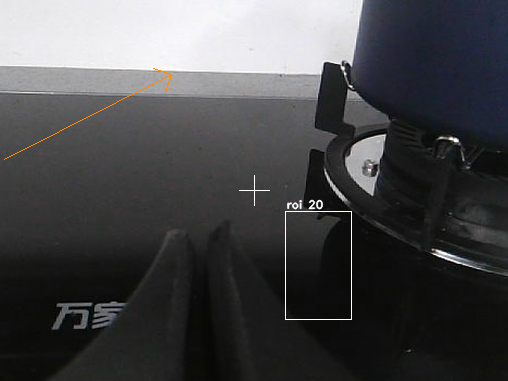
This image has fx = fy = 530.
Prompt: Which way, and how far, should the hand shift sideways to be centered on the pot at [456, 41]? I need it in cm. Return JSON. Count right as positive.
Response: {"right_cm": 11.5}

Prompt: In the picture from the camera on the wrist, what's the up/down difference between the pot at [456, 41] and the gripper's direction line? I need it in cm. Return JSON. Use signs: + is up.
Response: {"up_cm": 1.9}

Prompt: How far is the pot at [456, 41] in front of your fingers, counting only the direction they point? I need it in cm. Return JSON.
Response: {"value_cm": 13.7}

